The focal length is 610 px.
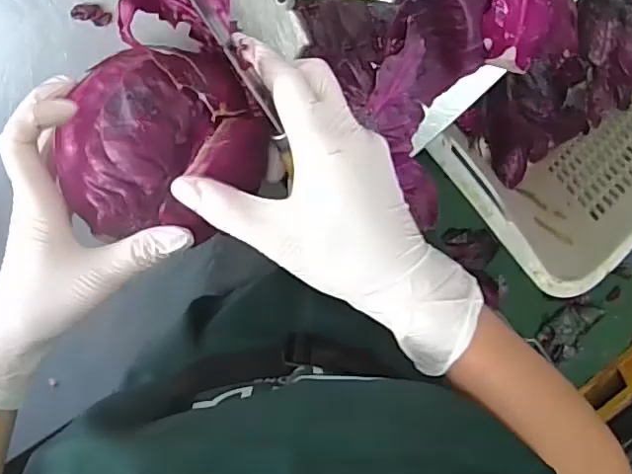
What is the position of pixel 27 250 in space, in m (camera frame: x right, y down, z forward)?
(-0.149, 0.008, 0.290)

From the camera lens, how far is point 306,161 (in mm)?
284

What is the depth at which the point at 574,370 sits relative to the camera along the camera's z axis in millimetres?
1285

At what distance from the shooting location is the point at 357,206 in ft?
0.94

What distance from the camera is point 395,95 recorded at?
1.257 feet

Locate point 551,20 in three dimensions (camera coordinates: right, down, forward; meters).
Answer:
(0.165, -0.132, 0.362)

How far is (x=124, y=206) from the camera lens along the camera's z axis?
288 millimetres

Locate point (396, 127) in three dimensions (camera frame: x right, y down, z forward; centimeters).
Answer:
(5.5, -6.9, 39.4)

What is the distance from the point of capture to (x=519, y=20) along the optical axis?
351 mm

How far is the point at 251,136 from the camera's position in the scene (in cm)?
29.8

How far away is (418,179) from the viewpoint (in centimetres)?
40.8

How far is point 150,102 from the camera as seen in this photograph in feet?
0.92
